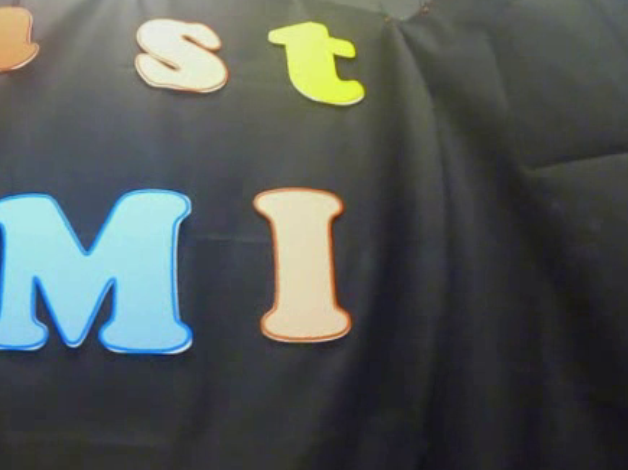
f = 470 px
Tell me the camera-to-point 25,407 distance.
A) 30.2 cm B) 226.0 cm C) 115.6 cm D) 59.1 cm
D
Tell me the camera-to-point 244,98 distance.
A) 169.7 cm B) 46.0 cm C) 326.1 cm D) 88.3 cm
D
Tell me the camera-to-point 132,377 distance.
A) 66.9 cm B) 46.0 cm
A
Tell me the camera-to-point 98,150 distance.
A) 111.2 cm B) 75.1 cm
B
